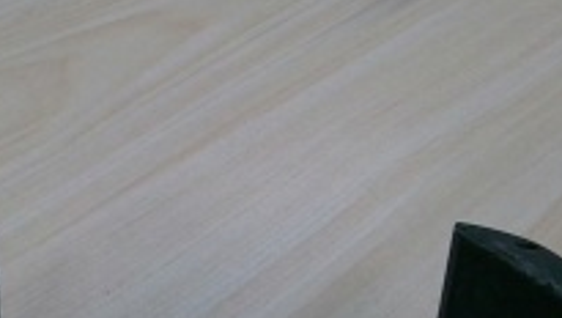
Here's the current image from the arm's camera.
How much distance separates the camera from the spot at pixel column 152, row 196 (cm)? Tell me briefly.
Approximately 17.7 cm.
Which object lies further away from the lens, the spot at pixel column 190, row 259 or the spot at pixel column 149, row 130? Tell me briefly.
Farther: the spot at pixel column 149, row 130
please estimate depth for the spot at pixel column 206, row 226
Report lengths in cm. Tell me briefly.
About 17.4 cm.
